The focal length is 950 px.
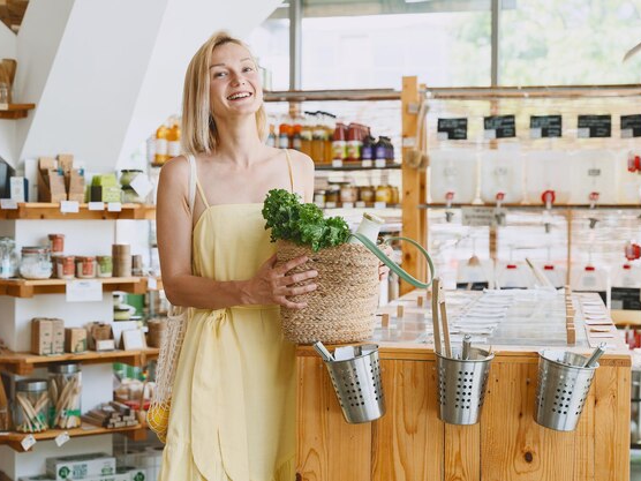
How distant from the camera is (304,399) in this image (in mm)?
2092

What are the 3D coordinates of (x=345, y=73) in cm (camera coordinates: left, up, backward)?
(-18, 122, -696)

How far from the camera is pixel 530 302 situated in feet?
10.5

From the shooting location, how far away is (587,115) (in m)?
5.43

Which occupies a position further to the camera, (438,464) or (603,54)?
(603,54)

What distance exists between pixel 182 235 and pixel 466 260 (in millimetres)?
3721

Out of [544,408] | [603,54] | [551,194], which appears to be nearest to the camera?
[544,408]

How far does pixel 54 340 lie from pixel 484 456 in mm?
2962

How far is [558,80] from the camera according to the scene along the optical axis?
6.52 m

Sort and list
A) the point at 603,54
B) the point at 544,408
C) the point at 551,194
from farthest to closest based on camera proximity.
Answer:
the point at 603,54, the point at 551,194, the point at 544,408

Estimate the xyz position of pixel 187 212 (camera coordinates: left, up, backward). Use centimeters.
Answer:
(30, 6, -218)

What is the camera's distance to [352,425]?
82.2 inches

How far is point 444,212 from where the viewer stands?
598cm

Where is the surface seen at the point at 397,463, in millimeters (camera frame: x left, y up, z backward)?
(-166, -483, -2066)

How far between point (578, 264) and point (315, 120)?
1.84 m

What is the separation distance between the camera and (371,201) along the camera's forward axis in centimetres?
592

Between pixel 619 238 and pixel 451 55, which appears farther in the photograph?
pixel 451 55

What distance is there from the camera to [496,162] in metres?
5.51

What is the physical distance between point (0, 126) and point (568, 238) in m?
3.33

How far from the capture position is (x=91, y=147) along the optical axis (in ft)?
15.4

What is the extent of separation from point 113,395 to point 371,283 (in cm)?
327

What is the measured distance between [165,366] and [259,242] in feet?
1.31

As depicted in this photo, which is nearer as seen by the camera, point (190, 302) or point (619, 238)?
point (190, 302)
